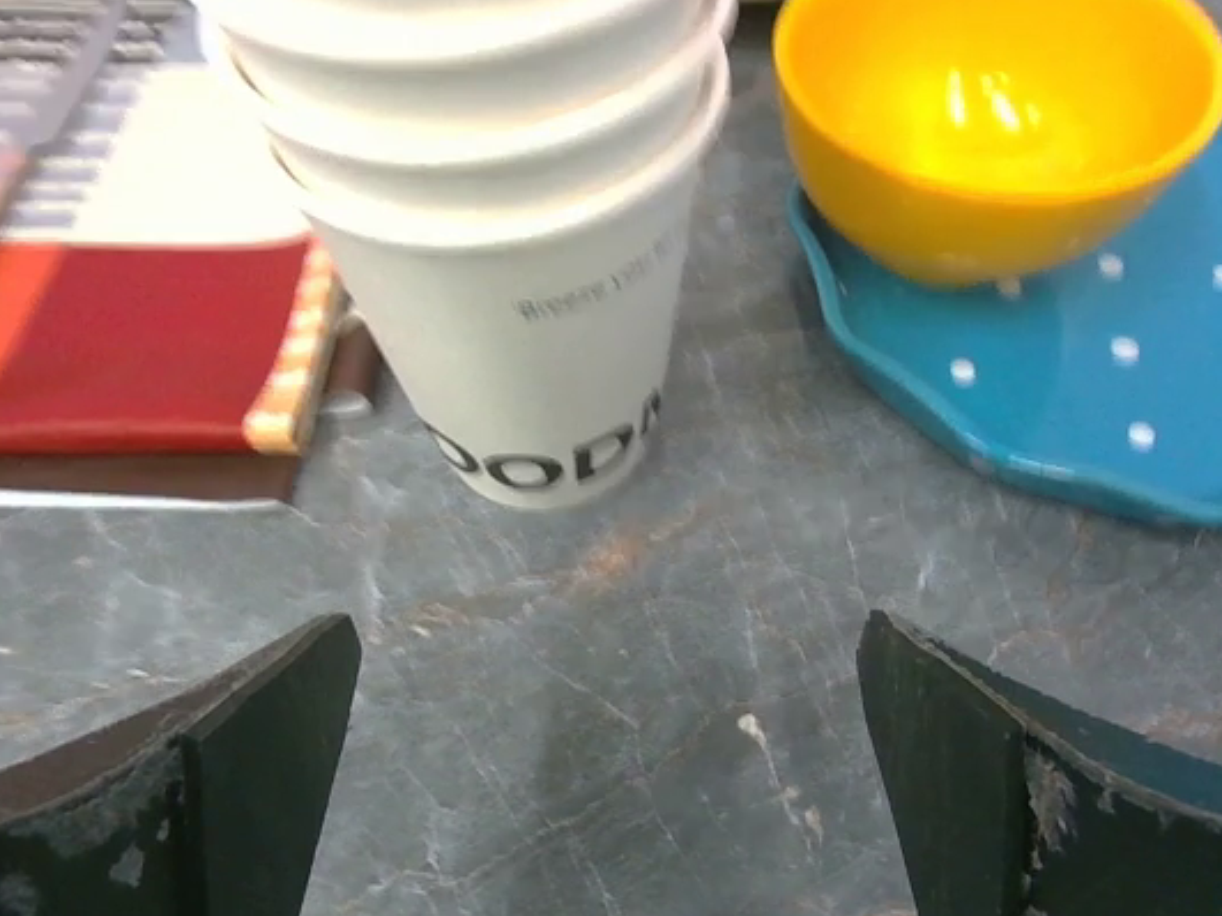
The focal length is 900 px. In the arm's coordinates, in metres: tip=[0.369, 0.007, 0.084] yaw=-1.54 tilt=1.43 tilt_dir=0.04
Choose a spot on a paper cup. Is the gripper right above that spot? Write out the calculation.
Paper cup: at (360, 65)
Going straight down, the gripper lands at: (619, 770)
Error right in the image: about -0.030 m
Error up in the image: about 0.054 m
Image right, in the arm's axes = (cos(yaw), sin(yaw)) = (cos(-1.54), sin(-1.54)) = (0.031, -1.000)
Image up, in the arm's axes = (-sin(yaw), cos(yaw)) = (1.000, 0.031)
Move = error right * image right + error up * image up = -0.030 * (0.031, -1.000) + 0.054 * (1.000, 0.031) = (0.053, 0.032) m
Target = tip + move = (0.369, 0.007) + (0.053, 0.032) = (0.422, 0.039) m
Distance to move = sqrt(0.053^2 + 0.032^2) = 0.062 m
Lined up (within 0.02 m)? 0.062 >= 0.02, so no
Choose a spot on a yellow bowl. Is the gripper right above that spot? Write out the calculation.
Yellow bowl: at (988, 116)
Going straight down, the gripper lands at: (619, 770)
Error right in the image: about 0.112 m
Error up in the image: about 0.180 m
Image right, in the arm's axes = (cos(yaw), sin(yaw)) = (cos(-1.54), sin(-1.54)) = (0.031, -1.000)
Image up, in the arm's axes = (-sin(yaw), cos(yaw)) = (1.000, 0.031)
Move = error right * image right + error up * image up = 0.112 * (0.031, -1.000) + 0.180 * (1.000, 0.031) = (0.183, -0.106) m
Target = tip + move = (0.369, 0.007) + (0.183, -0.106) = (0.552, -0.099) m
Distance to move = sqrt(0.183^2 + (-0.106)^2) = 0.211 m
Lined up (within 0.02 m)? 0.211 >= 0.02, so no
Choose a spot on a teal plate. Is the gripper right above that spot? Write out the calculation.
Teal plate: at (1163, 380)
Going straight down, the gripper lands at: (619, 770)
Error right in the image: about 0.151 m
Error up in the image: about 0.101 m
Image right, in the arm's axes = (cos(yaw), sin(yaw)) = (cos(-1.54), sin(-1.54)) = (0.031, -1.000)
Image up, in the arm's axes = (-sin(yaw), cos(yaw)) = (1.000, 0.031)
Move = error right * image right + error up * image up = 0.151 * (0.031, -1.000) + 0.101 * (1.000, 0.031) = (0.106, -0.148) m
Target = tip + move = (0.369, 0.007) + (0.106, -0.148) = (0.475, -0.141) m
Distance to move = sqrt(0.106^2 + (-0.148)^2) = 0.182 m
Lined up (within 0.02 m)? 0.182 >= 0.02, so no
